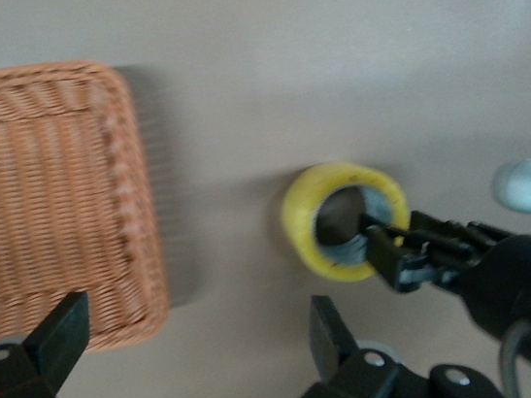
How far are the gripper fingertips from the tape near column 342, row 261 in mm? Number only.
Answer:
231
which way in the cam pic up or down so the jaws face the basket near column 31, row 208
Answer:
up
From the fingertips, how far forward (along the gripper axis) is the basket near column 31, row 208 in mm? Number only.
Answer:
199
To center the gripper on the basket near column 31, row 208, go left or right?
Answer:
left
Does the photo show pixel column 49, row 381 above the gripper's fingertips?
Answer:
no
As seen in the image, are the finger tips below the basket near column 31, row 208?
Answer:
yes
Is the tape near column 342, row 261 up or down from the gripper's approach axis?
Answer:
down
